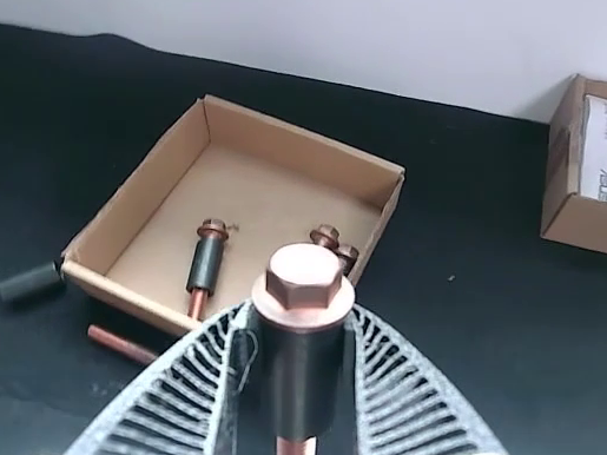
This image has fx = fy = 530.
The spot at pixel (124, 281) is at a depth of 35.5 cm.
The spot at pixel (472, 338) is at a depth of 33.7 cm.
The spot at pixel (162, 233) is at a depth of 37.4 cm.
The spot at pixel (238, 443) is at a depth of 30.5 cm.
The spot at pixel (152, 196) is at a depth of 37.3 cm.
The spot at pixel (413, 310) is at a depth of 34.9 cm.
